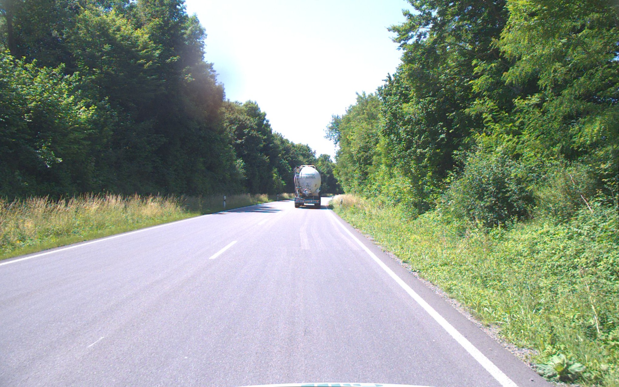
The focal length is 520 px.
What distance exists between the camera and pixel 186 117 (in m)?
41.0

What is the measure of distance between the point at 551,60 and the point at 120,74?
3076cm

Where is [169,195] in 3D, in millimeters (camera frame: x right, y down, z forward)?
(-9976, 320, 35676)

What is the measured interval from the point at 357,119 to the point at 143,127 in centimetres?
3641

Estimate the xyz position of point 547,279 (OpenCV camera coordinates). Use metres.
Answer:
(4.32, 1.57, 9.67)

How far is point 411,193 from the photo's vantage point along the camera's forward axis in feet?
92.6

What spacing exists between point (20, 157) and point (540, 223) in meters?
20.4

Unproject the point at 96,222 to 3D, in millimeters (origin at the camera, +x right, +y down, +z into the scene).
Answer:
(-7750, 1092, 18510)

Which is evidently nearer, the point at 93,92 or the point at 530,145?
the point at 530,145

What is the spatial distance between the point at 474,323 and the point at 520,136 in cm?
1268

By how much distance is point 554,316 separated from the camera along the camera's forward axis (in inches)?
256

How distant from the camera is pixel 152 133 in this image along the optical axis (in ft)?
129

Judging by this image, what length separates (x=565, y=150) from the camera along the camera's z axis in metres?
15.5

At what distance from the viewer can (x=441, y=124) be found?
2467cm

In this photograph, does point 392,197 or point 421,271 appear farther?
point 392,197

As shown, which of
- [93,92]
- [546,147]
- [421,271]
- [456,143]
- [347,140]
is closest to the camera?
[421,271]

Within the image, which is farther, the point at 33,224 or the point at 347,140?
the point at 347,140

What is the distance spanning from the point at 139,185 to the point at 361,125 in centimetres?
3605

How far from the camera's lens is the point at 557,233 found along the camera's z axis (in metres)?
12.2

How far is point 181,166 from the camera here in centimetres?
4460

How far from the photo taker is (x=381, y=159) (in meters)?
48.0

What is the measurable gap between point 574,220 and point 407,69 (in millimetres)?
9932

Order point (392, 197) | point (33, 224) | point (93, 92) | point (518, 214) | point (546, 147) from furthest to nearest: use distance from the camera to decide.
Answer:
point (392, 197) > point (93, 92) > point (518, 214) > point (33, 224) > point (546, 147)
